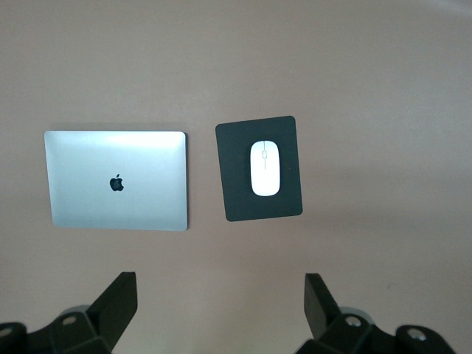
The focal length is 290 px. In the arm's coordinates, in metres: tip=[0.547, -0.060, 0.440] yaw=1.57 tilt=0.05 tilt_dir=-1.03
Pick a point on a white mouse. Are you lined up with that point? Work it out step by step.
White mouse: at (264, 151)
Going straight down, the gripper lands at: (243, 185)
Error right in the picture ≈ 0.044 m
Error up in the picture ≈ 0.070 m
Picture right, in the arm's axes = (cos(yaw), sin(yaw)) = (cos(1.57), sin(1.57)) = (0.001, 1.000)
Picture up, in the arm's axes = (-sin(yaw), cos(yaw)) = (-1.000, 0.001)
Move = error right × picture right + error up × picture up = 0.044 × (0.001, 1.000) + 0.070 × (-1.000, 0.001) = (-0.070, 0.044) m
New position = tip + move = (0.547, -0.060) + (-0.070, 0.044) = (0.477, -0.016) m
Length of the move = √((-0.070)² + 0.044²) = 0.083 m
Lined up (within 0.02 m)? 0.083 ≥ 0.02, so no
